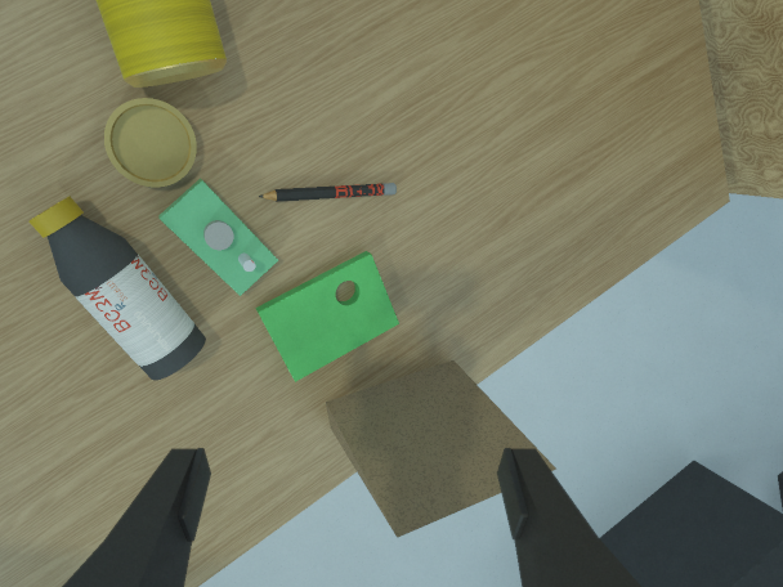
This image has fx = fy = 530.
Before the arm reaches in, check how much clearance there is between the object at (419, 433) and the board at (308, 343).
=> 4.1 centimeters
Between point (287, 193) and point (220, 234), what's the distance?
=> 6.4 centimeters
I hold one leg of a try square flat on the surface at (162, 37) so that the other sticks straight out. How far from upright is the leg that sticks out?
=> 8°
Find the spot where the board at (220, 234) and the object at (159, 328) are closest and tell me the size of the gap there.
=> 2.7 centimeters
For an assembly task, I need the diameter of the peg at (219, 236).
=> 2.1 centimeters
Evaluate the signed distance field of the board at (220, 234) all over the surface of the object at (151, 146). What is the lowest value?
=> 1.0 centimeters
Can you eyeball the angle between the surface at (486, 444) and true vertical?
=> 11°
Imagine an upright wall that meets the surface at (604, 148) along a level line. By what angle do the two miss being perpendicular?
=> 0°
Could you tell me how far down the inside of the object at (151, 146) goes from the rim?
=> 1.1 centimeters
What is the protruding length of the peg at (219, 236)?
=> 1.0 centimeters
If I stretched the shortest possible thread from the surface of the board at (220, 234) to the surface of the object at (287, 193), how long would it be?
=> 2.3 centimeters
